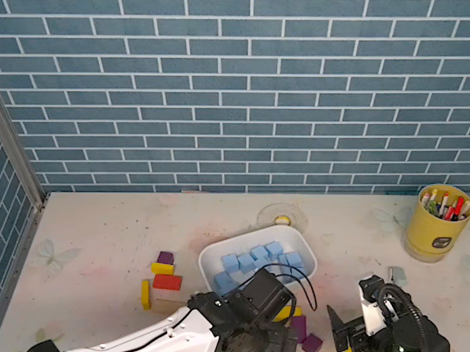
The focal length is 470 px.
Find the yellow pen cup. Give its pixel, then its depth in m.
(442, 211), 1.068 m
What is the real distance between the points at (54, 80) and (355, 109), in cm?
66.5
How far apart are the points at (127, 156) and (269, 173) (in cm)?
36.3
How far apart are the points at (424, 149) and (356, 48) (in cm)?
34.2
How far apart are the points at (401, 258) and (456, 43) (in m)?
0.48
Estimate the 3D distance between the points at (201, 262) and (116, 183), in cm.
38.4
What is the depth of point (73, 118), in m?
1.09
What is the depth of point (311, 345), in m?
0.94
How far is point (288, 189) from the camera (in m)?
1.25
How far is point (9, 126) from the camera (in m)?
1.09
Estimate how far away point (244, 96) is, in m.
1.04
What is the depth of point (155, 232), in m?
1.16
